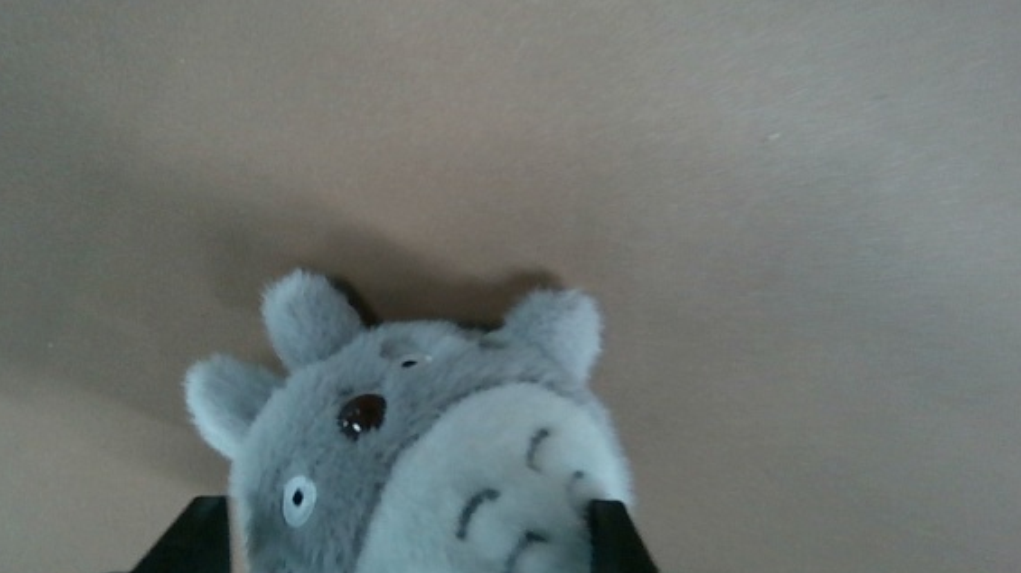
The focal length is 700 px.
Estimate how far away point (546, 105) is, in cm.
16.0
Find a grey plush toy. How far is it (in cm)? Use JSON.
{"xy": [416, 474], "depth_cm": 13.7}
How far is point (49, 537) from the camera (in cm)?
20.8
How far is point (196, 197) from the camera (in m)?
0.17
